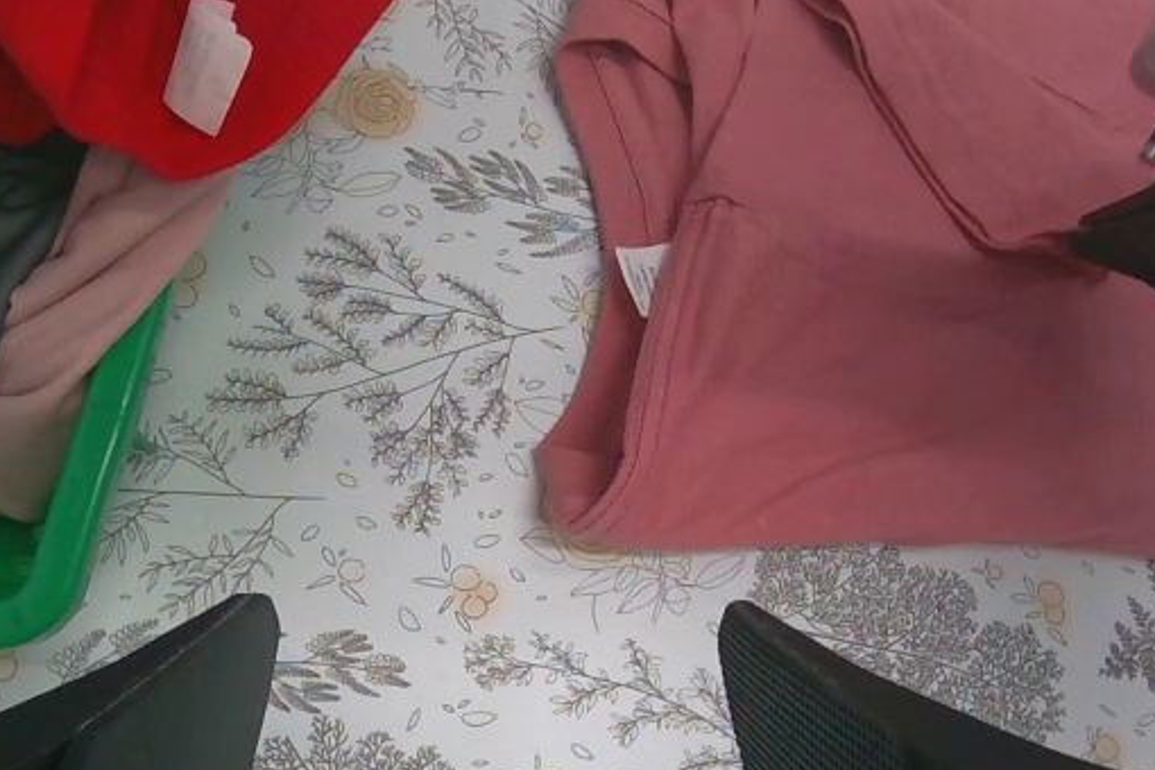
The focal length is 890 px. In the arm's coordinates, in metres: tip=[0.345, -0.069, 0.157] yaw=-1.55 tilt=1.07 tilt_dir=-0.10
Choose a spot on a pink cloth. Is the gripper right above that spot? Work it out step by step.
Pink cloth: pixel (861, 143)
Spot straight below the gripper: (405, 646)
Offset right in the image ≈ 0.164 m
Offset up in the image ≈ 0.187 m
Image right, in the arm's axes = (cos(yaw), sin(yaw)) = (cos(-1.55), sin(-1.55)) = (0.021, -1.000)
Image up, in the arm's axes = (-sin(yaw), cos(yaw)) = (1.000, 0.021)
Move = offset right × image right + offset up × image up = 0.164 × (0.021, -1.000) + 0.187 × (1.000, 0.021) = (0.190, -0.160) m
Target = tip + move = (0.345, -0.069) + (0.190, -0.160) = (0.535, -0.229) m
Distance to move = √(0.190² + (-0.160)²) = 0.248 m
Lined up (within 0.02 m)? 0.248 ≥ 0.02, so no
